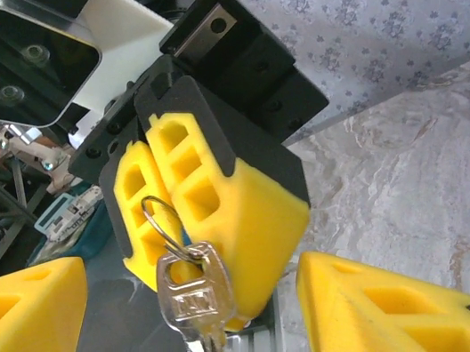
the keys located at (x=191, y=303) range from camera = 8 centimetres
